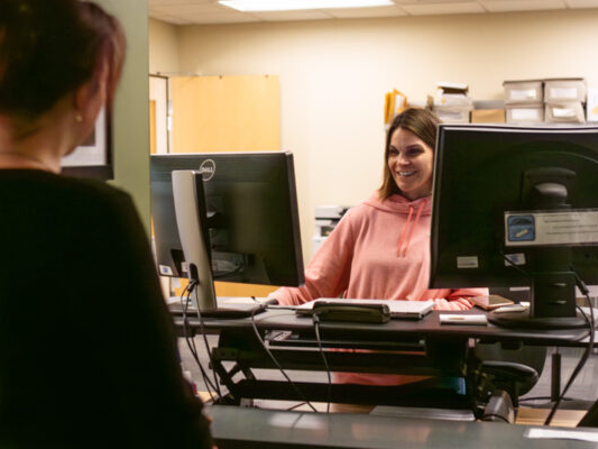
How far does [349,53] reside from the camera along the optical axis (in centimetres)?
688

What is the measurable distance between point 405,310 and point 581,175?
517 mm

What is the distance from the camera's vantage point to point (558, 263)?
1.88 metres

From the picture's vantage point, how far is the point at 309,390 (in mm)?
1955

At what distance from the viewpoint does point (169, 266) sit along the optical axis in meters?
2.18

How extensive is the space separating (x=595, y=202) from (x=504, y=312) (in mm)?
337

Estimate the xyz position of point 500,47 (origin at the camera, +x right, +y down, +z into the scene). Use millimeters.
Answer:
(1642, -1437, 6532)

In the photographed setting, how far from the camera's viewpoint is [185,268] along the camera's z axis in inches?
82.8

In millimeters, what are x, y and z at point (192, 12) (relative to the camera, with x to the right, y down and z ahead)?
(-882, -1750, 6598)

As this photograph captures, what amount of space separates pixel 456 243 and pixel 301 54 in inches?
210

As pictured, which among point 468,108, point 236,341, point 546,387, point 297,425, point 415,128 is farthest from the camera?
point 468,108

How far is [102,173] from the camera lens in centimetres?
124

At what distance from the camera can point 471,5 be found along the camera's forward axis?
6.21 metres

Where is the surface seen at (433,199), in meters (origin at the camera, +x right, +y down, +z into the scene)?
(0.32, -0.06, 1.88)

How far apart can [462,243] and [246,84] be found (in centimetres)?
524

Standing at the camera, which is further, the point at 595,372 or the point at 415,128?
the point at 595,372

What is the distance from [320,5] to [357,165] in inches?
55.6

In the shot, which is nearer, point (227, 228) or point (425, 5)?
point (227, 228)

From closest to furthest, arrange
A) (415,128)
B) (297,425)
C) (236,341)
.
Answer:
1. (297,425)
2. (236,341)
3. (415,128)

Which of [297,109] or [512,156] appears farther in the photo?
[297,109]

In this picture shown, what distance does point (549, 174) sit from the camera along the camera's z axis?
1848 millimetres

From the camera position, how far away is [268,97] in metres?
6.89

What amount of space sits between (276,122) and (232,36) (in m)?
0.92
